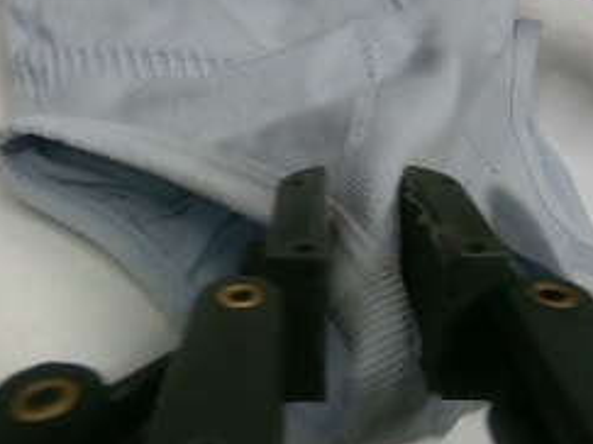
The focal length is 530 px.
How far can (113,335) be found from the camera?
0.183 meters

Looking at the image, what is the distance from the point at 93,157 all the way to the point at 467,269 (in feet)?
0.553

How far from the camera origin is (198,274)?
194 millimetres

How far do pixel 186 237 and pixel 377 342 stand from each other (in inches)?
4.80

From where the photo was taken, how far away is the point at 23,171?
0.668 feet

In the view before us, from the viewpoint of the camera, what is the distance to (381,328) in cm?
9.2

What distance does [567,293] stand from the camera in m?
0.072

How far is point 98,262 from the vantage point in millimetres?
199

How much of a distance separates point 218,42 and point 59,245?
11.8cm

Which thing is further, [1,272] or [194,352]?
[1,272]

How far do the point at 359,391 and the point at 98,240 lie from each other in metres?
0.138

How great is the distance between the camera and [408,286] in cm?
9.4

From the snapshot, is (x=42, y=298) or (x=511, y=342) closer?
(x=511, y=342)

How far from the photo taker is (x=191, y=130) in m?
0.209

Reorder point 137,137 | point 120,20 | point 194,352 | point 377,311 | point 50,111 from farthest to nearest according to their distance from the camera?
point 120,20
point 50,111
point 137,137
point 377,311
point 194,352

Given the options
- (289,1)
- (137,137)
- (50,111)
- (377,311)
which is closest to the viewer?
(377,311)

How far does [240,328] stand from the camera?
6.6cm

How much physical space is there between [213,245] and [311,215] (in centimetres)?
11.3

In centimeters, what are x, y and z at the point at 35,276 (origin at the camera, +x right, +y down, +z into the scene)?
(-9.2, 1.9, 19.1)

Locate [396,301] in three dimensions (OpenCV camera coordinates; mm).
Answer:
(18, 14, 94)

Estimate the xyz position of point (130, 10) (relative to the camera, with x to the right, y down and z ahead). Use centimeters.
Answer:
(-7.9, -10.1, 25.0)

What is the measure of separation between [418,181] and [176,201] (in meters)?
0.124

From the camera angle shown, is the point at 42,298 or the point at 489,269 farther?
the point at 42,298
